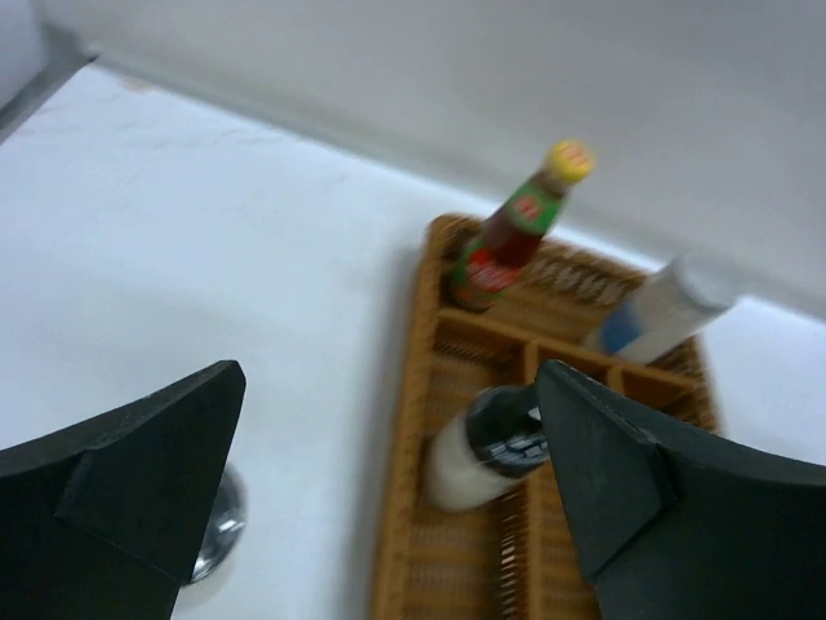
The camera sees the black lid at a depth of 31.0 cm.
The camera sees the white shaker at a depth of 41.6 cm.
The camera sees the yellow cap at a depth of 35.8 cm.
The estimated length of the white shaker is 12.7 cm.
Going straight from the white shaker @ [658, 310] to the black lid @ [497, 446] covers 20.6 cm.
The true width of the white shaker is 5.9 cm.
